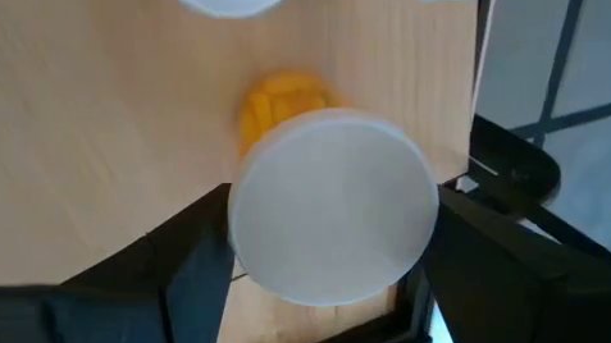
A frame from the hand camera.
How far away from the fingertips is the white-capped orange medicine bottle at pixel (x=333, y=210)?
2.3 centimeters
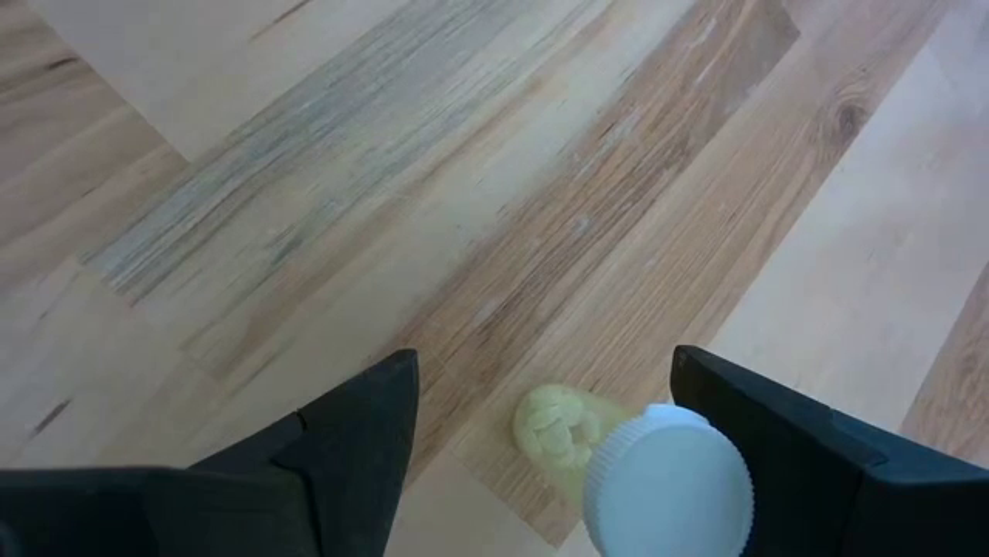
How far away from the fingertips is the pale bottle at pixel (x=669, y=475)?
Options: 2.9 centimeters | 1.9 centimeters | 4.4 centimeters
4.4 centimeters
